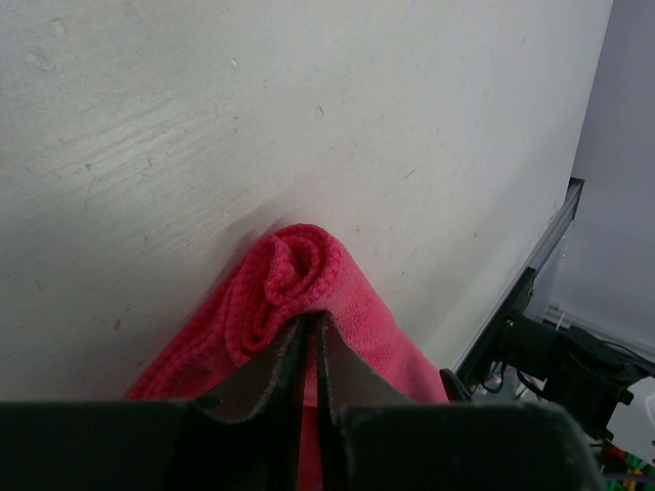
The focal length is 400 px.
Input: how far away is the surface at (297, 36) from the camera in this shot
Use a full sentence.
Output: As far as I can tell, the surface at (297, 36) is 132 mm from the camera.
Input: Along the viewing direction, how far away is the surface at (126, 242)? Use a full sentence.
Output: From the lens, the surface at (126, 242) is about 112 mm away.
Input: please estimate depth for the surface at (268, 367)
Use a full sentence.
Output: The distance from the camera to the surface at (268, 367) is 91 mm.
